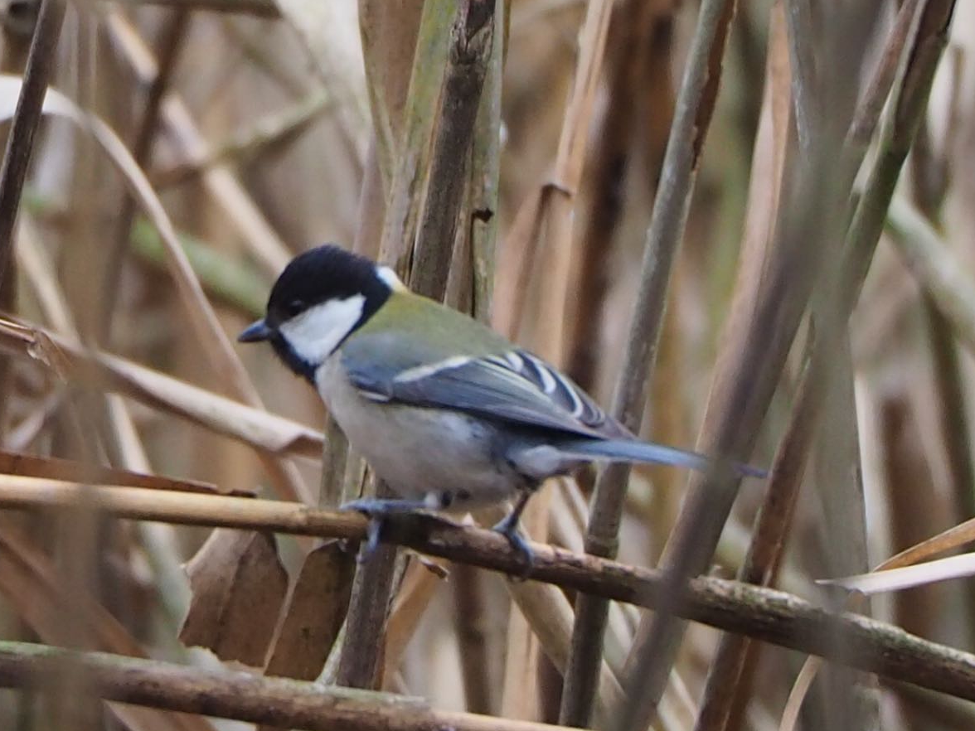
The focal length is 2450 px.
(1) Which one is less deep in the scene, the bird at 440,392 or the broken reed stalk at 681,187?
Solution: The closer one is the broken reed stalk.
(2) I'd like the real length of the bird at 440,392, please.
Solution: 15.0 cm, roughly.
(3) From the bird at 440,392, how far is the broken reed stalk at 681,187?
Solution: I'd say 14.5 cm.
